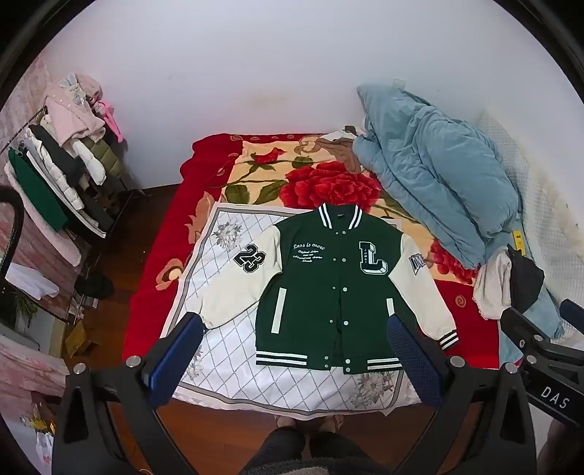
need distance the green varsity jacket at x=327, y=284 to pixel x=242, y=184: 26.3 in.
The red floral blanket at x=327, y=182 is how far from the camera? 42.3 in.
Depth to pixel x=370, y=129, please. 41.8 in.
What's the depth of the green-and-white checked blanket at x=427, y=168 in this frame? There isn't a green-and-white checked blanket in this view.
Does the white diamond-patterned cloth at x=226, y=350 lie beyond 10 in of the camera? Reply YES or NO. YES.
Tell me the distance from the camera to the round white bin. No round white bin in view, so I can't say.
